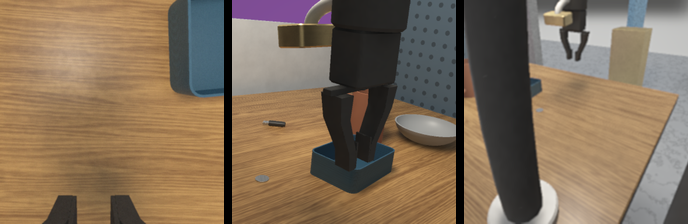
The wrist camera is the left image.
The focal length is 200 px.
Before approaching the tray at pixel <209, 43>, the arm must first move 4.4 inches to the right and 4.2 inches up.
